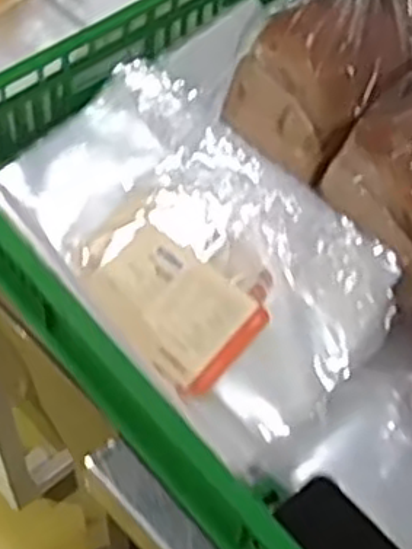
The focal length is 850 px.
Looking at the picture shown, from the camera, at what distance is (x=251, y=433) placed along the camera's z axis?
627 mm

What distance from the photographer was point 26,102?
75.4 cm

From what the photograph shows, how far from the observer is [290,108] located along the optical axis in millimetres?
666

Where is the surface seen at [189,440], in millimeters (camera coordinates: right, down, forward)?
(-10, 109, 551)

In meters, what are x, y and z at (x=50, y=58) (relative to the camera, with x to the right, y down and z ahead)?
(-0.138, -0.188, 0.764)

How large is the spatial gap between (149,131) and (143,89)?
0.049 m

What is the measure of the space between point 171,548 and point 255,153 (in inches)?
12.20

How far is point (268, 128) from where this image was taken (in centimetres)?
68.5

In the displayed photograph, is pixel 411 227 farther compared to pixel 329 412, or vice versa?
pixel 329 412

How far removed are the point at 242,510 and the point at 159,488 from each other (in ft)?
0.377

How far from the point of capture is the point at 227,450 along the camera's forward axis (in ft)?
1.986

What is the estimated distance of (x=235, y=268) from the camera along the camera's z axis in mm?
668

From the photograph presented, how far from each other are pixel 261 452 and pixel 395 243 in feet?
0.572

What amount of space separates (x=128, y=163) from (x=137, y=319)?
14.1 centimetres

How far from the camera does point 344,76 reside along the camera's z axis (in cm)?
62.4

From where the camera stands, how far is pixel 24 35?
2.597 feet

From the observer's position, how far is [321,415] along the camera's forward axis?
0.648 meters

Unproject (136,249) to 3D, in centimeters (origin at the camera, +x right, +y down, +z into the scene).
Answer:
(-5.6, -1.9, 68.2)

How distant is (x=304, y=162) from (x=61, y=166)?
0.209 meters
